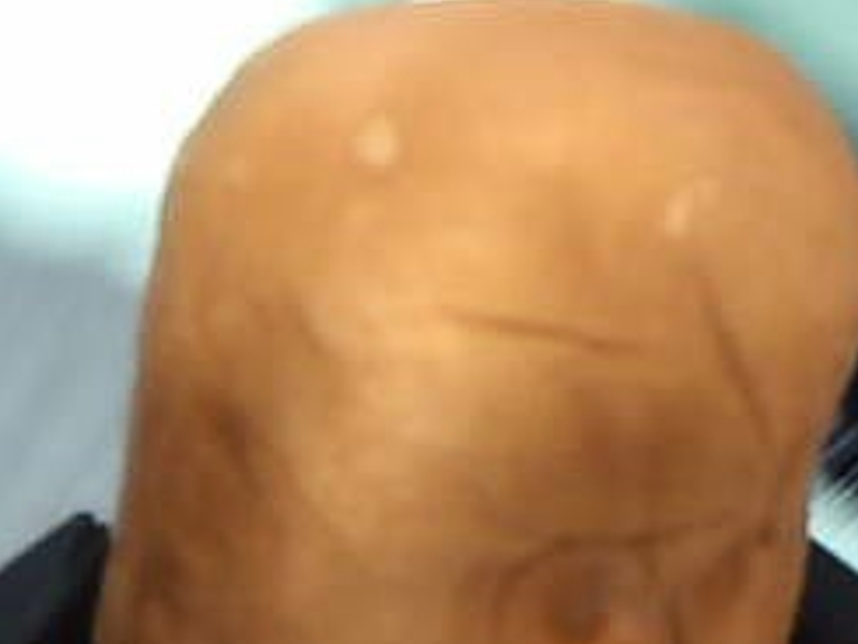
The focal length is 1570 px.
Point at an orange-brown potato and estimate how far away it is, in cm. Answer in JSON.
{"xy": [513, 278], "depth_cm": 8.6}
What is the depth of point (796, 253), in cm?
8.9
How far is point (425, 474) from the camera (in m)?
0.086
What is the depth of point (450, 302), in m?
0.086
